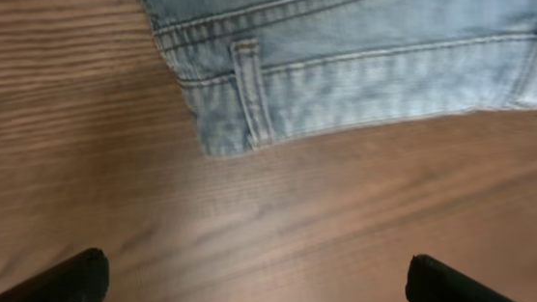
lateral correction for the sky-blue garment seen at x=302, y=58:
right
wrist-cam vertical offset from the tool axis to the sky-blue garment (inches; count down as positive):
-2
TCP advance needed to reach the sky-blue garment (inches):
3
